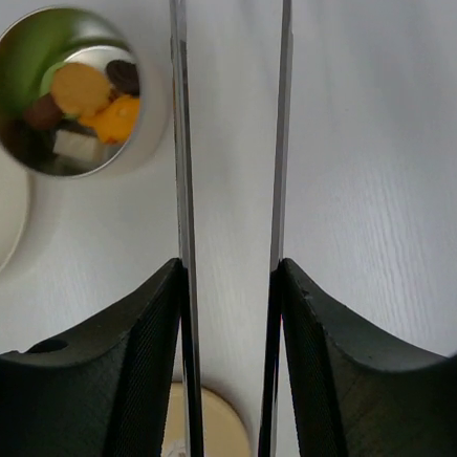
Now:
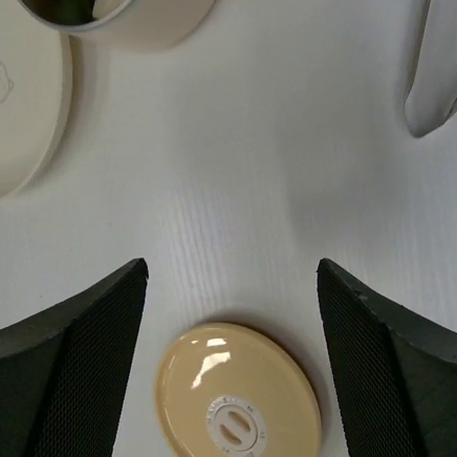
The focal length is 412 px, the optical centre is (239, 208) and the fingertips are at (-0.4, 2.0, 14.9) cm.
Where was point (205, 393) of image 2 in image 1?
[167, 437]
